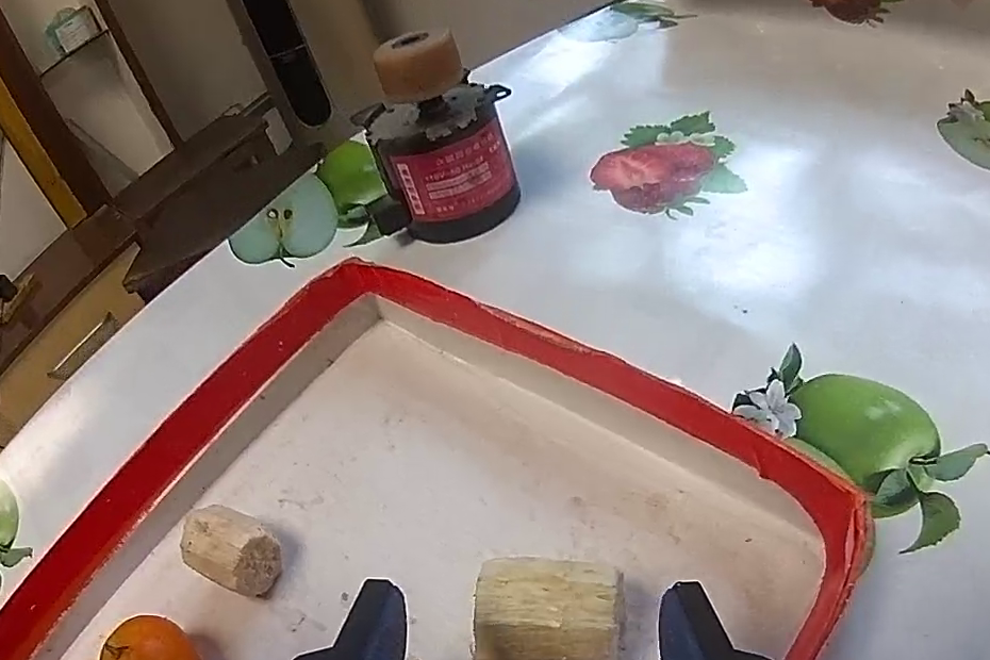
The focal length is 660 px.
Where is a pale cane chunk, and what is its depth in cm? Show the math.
Pixel: (547, 616)
Opposite edges: (472, 617), (624, 620)
Apparent size = sqrt((624 - 472)^2 + (620 - 617)^2) = 152 px
Real size ≈ 3.5 cm
Depth = focal length * real size / apparent size = 660 * 3.5 / 152 = 15.2 cm
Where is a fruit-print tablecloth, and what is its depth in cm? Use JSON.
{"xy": [885, 249], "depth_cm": 22.3}
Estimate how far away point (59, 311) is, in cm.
132.5
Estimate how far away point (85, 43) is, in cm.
126.9
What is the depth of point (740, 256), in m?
0.24
